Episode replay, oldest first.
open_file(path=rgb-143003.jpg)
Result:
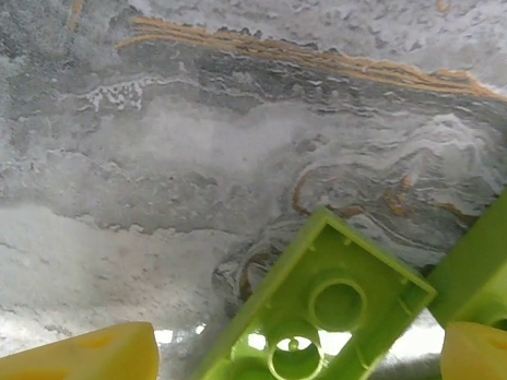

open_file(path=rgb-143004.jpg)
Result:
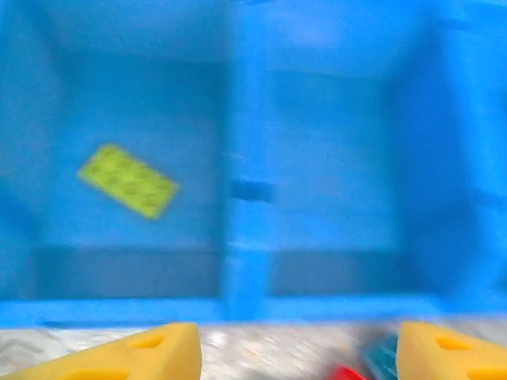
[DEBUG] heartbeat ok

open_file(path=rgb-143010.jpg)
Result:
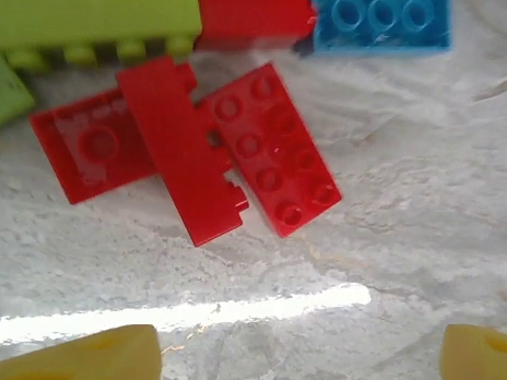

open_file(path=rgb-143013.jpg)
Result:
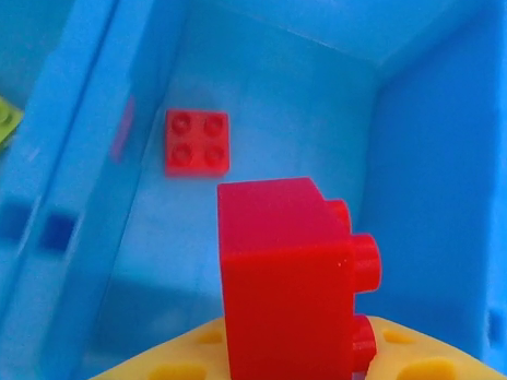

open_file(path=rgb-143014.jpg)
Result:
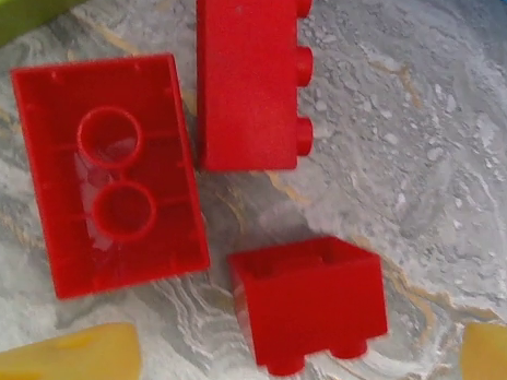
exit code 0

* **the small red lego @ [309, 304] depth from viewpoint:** 9.3 cm.
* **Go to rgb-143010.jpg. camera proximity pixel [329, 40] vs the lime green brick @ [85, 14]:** The lime green brick @ [85, 14].
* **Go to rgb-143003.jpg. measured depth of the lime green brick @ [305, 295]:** 10.0 cm.
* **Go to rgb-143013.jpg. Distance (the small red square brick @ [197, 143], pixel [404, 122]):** 11.5 cm.
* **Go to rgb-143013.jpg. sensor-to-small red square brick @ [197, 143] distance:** 22.1 cm.
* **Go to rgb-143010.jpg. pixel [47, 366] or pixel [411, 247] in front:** Pixel [47, 366].
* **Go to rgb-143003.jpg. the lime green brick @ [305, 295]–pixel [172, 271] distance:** 3.3 cm.
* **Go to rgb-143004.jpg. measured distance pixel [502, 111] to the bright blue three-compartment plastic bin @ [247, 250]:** 33.9 cm.
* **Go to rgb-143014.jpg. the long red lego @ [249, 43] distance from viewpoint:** 8.8 cm.
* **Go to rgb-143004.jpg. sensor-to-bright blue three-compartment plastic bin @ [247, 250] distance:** 22.6 cm.
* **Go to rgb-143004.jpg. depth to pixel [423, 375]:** 7.4 cm.
